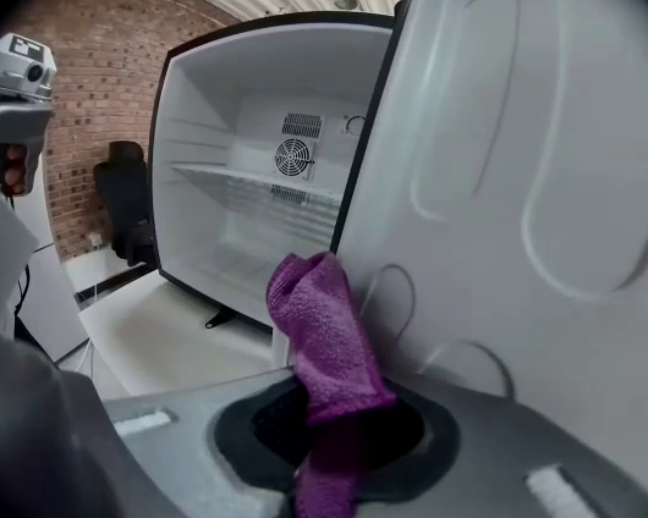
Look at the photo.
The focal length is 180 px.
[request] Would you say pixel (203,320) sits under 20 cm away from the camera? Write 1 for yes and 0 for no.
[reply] 0
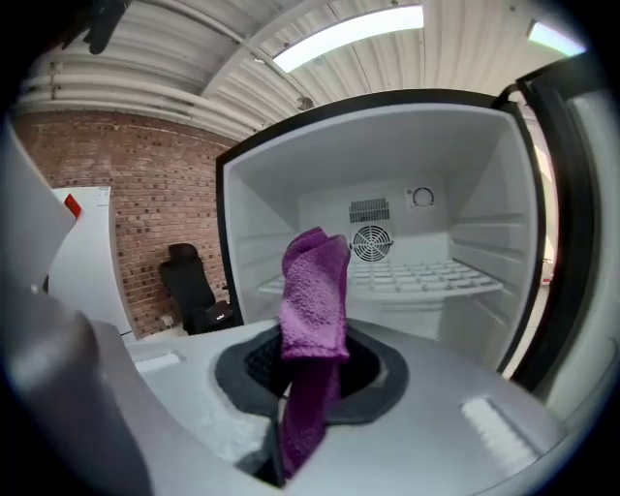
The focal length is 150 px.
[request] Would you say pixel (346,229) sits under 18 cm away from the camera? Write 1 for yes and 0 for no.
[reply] 0
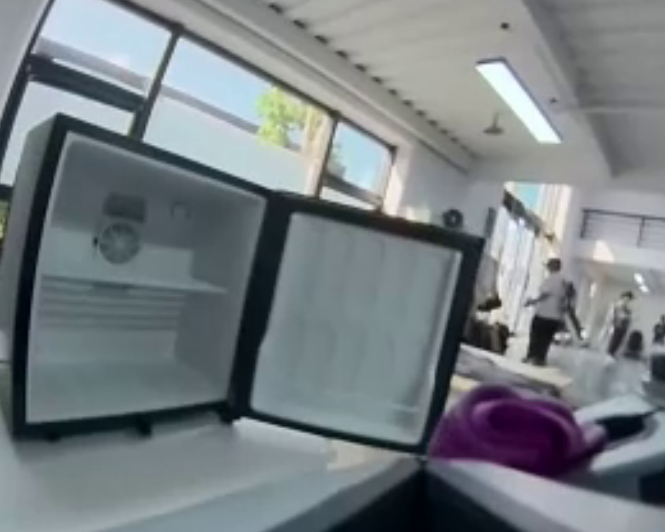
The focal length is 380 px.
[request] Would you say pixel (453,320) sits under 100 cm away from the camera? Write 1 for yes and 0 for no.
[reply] 1
